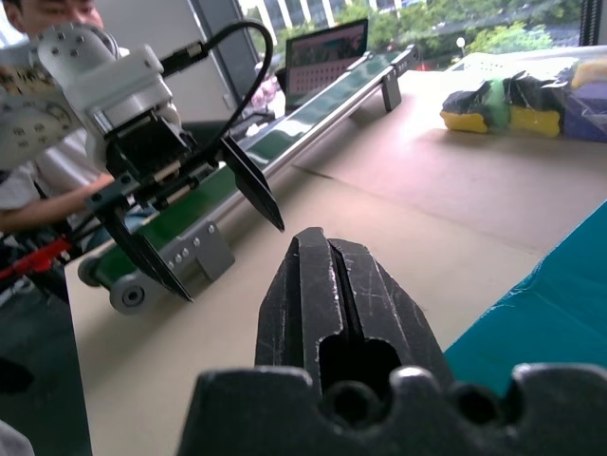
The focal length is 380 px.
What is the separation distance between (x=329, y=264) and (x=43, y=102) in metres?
0.31

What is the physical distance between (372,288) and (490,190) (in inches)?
15.28

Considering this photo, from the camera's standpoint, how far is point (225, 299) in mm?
404

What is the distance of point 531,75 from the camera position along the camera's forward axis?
1.445 ft

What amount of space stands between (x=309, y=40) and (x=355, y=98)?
0.54 meters

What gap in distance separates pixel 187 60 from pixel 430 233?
0.27 meters

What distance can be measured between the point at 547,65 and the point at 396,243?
30.5 centimetres

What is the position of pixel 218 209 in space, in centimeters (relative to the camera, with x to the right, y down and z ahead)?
(-9.5, -2.1, 43.4)

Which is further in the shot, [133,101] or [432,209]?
[432,209]

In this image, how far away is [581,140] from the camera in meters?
0.42

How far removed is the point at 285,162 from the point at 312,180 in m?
0.07

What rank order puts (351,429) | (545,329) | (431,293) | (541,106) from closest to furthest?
1. (351,429)
2. (545,329)
3. (431,293)
4. (541,106)

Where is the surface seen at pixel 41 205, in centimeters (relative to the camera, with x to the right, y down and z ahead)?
(-69.3, -5.9, 98.8)

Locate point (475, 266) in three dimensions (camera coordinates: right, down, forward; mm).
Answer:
(152, 34, 326)

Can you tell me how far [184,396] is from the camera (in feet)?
1.04

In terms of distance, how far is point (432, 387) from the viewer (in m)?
0.06

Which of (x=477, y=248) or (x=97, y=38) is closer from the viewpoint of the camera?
(x=97, y=38)

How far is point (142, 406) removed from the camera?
0.33m

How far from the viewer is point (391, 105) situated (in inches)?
26.48

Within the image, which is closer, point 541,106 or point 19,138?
point 19,138

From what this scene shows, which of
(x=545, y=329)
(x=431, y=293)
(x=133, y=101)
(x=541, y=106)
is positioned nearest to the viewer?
(x=545, y=329)

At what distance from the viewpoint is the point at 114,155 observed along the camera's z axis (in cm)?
24.9

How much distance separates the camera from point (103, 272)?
412 millimetres
